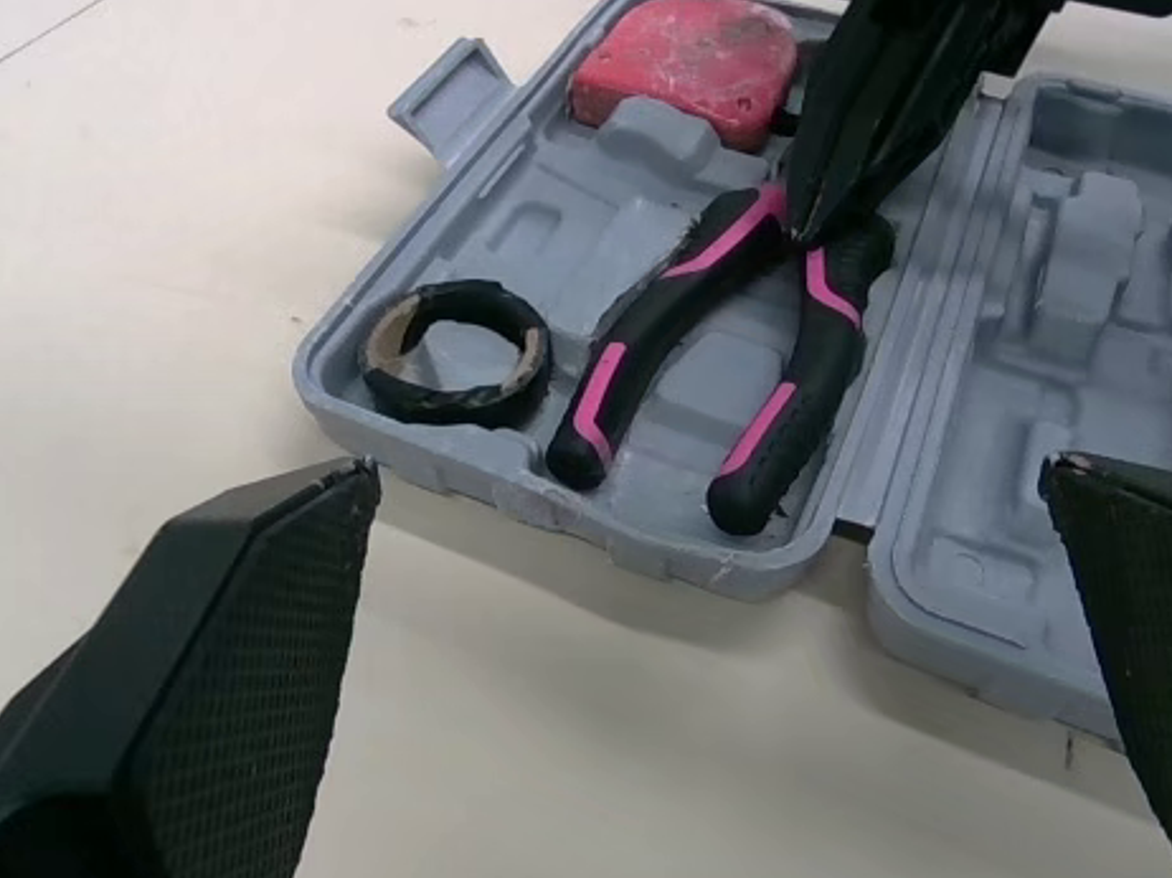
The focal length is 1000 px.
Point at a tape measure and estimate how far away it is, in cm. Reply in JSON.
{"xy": [688, 62], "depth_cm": 29.1}
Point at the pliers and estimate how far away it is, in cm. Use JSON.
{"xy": [797, 361], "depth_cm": 21.5}
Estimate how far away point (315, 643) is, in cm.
8.3
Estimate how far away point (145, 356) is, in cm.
24.4
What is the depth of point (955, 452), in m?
0.214
